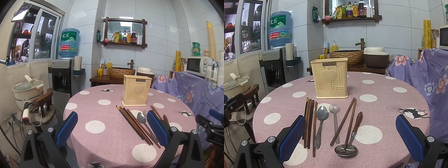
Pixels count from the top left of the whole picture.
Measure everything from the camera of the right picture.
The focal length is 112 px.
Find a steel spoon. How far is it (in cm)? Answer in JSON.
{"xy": [321, 121], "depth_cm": 30.7}
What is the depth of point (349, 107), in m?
0.38
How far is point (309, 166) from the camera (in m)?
0.17
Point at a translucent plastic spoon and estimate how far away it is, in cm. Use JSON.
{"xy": [334, 115], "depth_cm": 33.9}
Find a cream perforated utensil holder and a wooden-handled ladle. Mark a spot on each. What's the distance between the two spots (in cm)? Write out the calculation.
Cream perforated utensil holder: pixel (330, 80), depth ≈ 42.5 cm
Wooden-handled ladle: pixel (350, 141), depth ≈ 23.5 cm
Difference across the image ≈ 16.6 cm
Depth difference = 42.5 − 23.5 = 19.0 cm
Straight-line distance = √(difference across the image² + depth difference²) = √(16.6² + 19.0²) = 25.2 cm
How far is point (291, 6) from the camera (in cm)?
95.4
